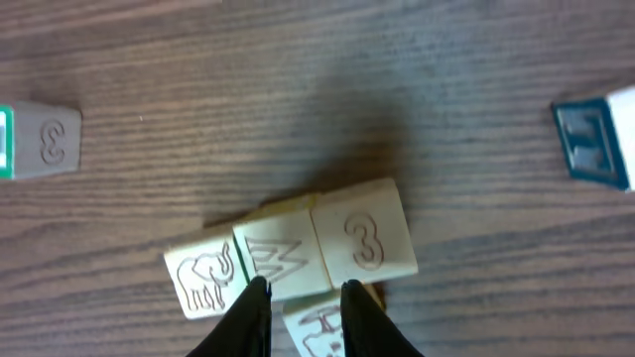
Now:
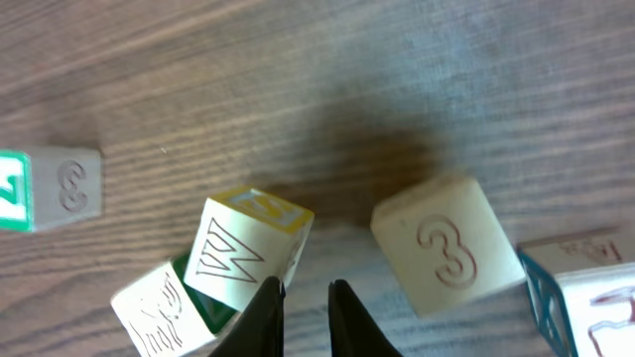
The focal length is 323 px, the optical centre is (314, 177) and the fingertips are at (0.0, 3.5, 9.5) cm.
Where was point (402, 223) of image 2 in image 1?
[335, 213]
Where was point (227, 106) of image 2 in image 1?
[202, 86]
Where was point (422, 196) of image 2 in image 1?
[357, 194]
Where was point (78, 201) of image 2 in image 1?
[56, 156]
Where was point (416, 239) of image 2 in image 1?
[343, 227]
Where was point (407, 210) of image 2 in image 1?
[341, 204]
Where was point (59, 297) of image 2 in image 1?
[30, 242]
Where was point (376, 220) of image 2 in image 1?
[318, 206]
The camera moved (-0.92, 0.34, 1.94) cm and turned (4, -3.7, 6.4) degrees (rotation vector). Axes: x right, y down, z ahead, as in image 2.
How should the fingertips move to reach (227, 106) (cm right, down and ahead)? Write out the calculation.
In image 1: (202, 86)
Lens distortion: small
With the camera's turn undone = (202, 86) rotated by (-4, 3.7, -6.4) degrees = (219, 123)
Shift in y = 123 - 106 = 17 px
Pixels from centre = 123 - 177 = -54 px
Depth = (focal length × move down - pixels from centre × move ahead) / shift = (323 × 0.34 - (-54) × 1.94) / 17 = (109.82 - (-104.76)) / 17 = 214.58 / 17 = 12.6 cm
Right of the camera = (x - centre x) × depth / focal length = (227 - 314) × 12.6 / 323 = -3.4 cm
Down from the camera = (y - centre y) × depth / focal length = (106 - 177) × 12.6 / 323 = -2.8 cm
From the fingertips = (right, down, depth) - fingertips = (-3.4, -2.8, 12.6) - (0.0, 3.5, 9.5) = (-3.4, -6.3, 3.1) cm
Between the fingers? no
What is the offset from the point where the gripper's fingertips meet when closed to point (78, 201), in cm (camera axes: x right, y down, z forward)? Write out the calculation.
In image 1: (56, 156)
Lens distortion: small, but the parallax is too slight for a reliable depth
Depth by eye ≈ 13.7 cm
Right of the camera = (x - centre x) × depth / focal length = (78 - 314) × 13.7 / 323 = -10.0 cm
Down from the camera = (y - centre y) × depth / focal length = (201 - 177) × 13.7 / 323 = 1.0 cm
From the fingertips = (right, down, depth) - fingertips = (-10.0, 1.0, 13.7) - (0.0, 3.5, 9.5) = (-10.0, -2.5, 4.2) cm
Between the fingers? no
